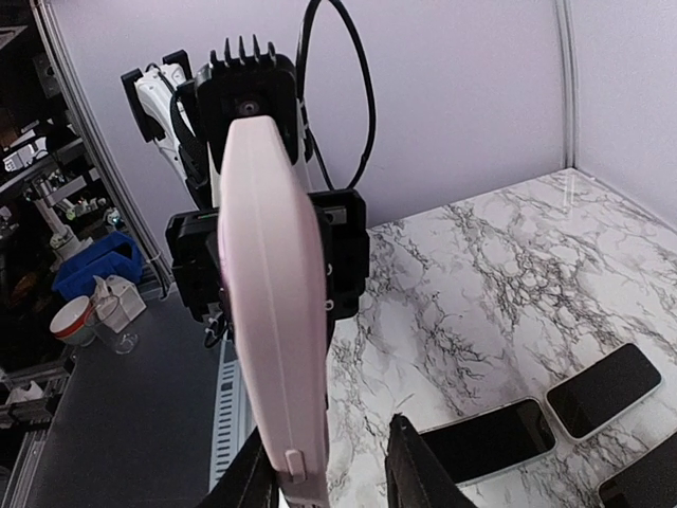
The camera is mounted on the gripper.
**Question:** Which of the spot at <629, 322> and the spot at <318, 22> is the camera farther from?
**Answer:** It would be the spot at <318, 22>.

**Question:** Give me the depth of the spot at <249, 338>.
**Answer:** Roughly 61 mm.

**Question:** Along the viewing direction, how far away is the spot at <404, 75>?
**Answer:** Roughly 647 mm from the viewpoint.

**Question:** Need depth of the spot at <54, 214> from the camera.
**Answer:** Estimated at 1031 mm.

